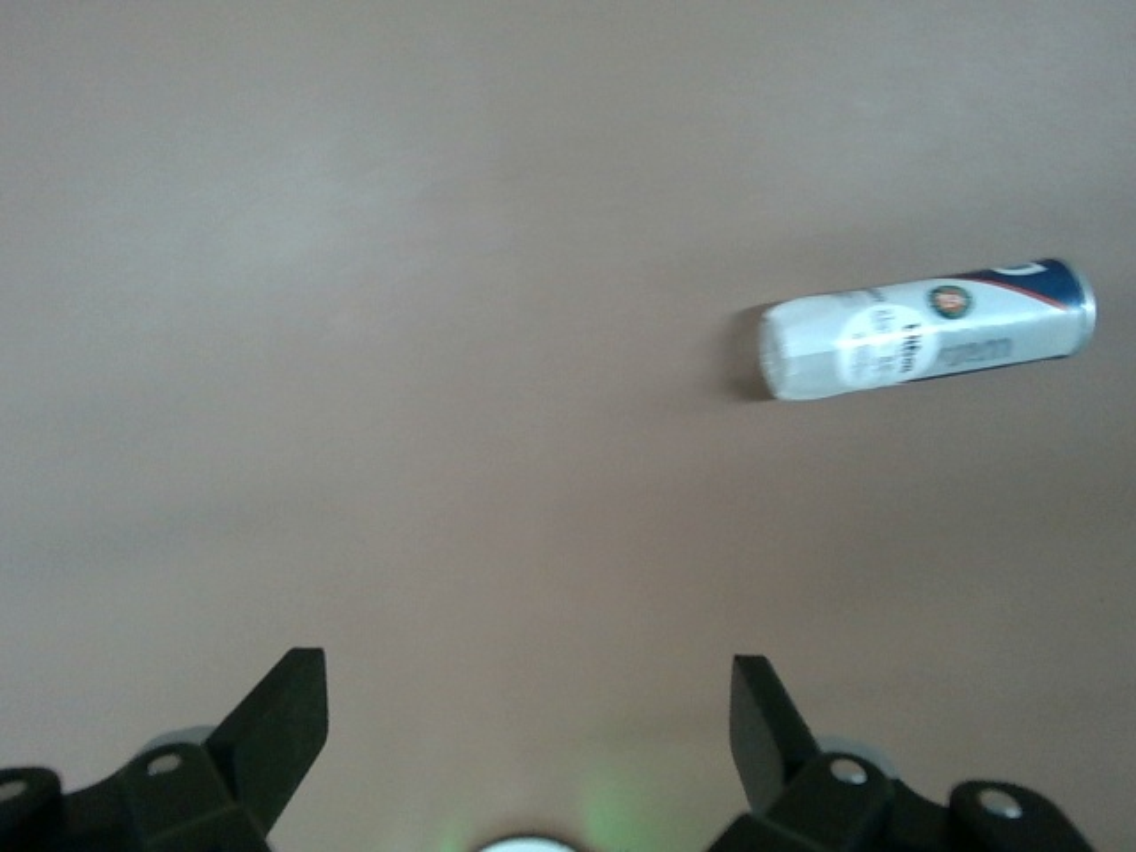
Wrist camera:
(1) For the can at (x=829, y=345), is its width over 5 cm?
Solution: Yes
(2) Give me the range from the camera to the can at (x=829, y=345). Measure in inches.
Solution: Close to 18.7 in.
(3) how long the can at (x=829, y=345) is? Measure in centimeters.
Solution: Around 23.0 cm, longest side.
